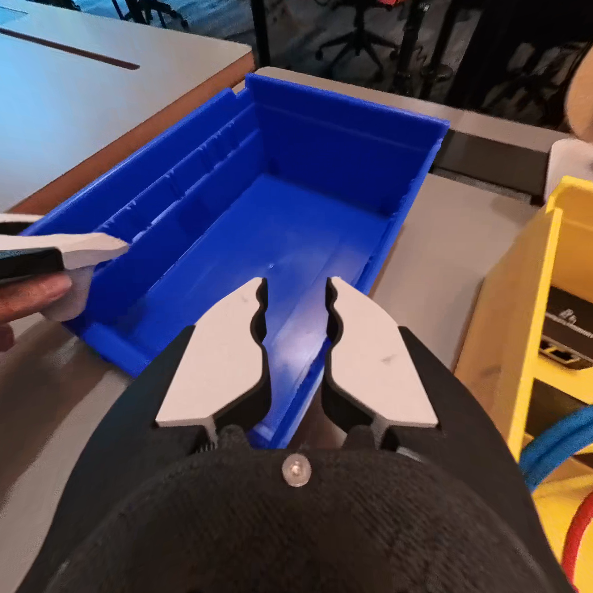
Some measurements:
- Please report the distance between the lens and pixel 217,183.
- 280 millimetres.
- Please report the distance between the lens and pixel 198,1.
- 2999 millimetres.
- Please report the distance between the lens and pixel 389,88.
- 1767 millimetres.
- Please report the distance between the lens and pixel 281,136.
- 295 millimetres.
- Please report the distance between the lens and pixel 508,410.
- 112 millimetres.
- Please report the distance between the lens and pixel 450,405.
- 66 millimetres.
